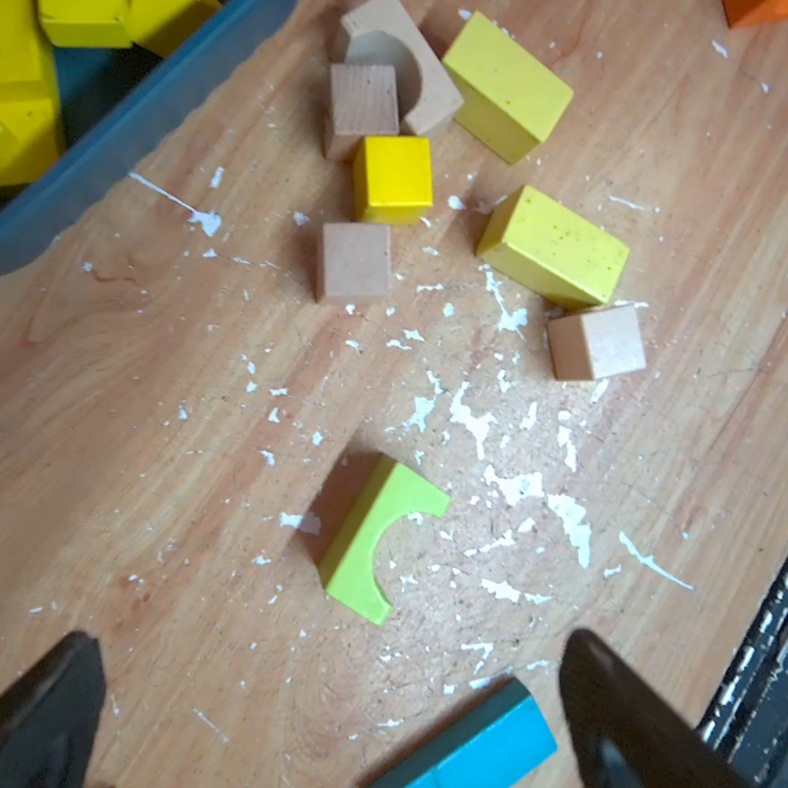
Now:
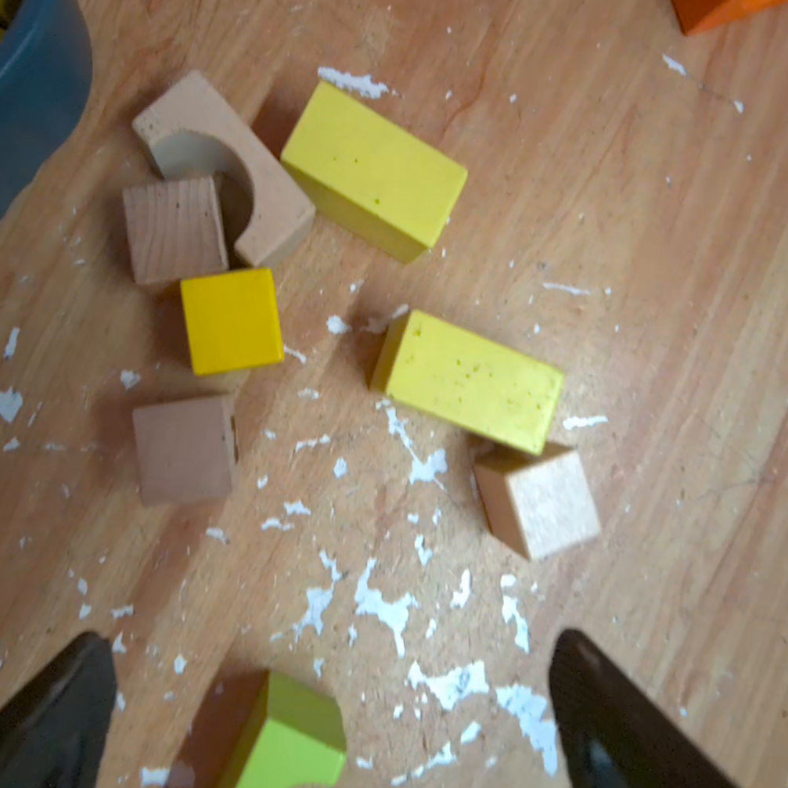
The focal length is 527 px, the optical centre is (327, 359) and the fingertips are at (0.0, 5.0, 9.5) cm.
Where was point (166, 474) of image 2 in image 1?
[343, 274]
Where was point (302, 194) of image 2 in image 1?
[455, 89]
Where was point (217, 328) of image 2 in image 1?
[388, 174]
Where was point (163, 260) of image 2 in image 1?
[355, 120]
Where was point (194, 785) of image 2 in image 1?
[319, 532]
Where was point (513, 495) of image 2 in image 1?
[585, 329]
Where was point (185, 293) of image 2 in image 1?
[368, 146]
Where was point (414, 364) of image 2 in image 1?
[524, 223]
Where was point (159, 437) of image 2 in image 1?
[341, 246]
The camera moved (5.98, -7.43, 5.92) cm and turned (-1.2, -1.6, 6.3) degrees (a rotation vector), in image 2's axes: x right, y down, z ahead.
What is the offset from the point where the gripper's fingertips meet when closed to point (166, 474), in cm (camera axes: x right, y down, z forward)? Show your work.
Same point in image 1: (343, 274)
Lens distortion: small
With the camera's turn undone = (343, 274) rotated by (1.2, 1.6, -6.3) degrees = (348, 261)
Parallax in y = 261 - 474 = -213 px
Pixels from centre = 261 - 359 = -98 px
Depth = (focal length × move down - pixels from centre × move ahead) / parallax = (527 × (-7.43) - (-98) × 5.92) / (-213) = (-3915.61 - (-580.16)) / (-213) = -3335.45 / (-213) = 15.7 cm
Right of the camera ≈ -4.8 cm
Down from the camera ≈ 3.2 cm
Offset = (right, down, depth) - fingertips = (-4.8, 3.2, 15.7) - (0.0, 5.0, 9.5) = (-4.8, -1.8, 6.2) cm
Would closing now pinch that exact spot? no
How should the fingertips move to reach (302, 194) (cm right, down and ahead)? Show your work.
Same point in image 1: (455, 89)
Lens distortion: small
With the camera's turn undone = (455, 89) rotated by (1.2, 1.6, -6.3) degrees = (441, 60)
Parallax in x = 441 - 302 = 139 px
Pixels from centre = 441 - 327 = 114 px
Depth = (focal length × move right - pixels from centre × move ahead) / parallax = (527 × 5.98 - 114 × 5.92) / 139 = (3151.46 - 674.88) / 139 = 2476.58 / 139 = 17.8 cm
Right of the camera ≈ -0.8 cm
Down from the camera ≈ -5.2 cm
Offset = (right, down, depth) - fingertips = (-0.8, -5.2, 17.8) - (0.0, 5.0, 9.5) = (-0.8, -10.2, 8.3) cm
Would closing now pinch that exact spot? no
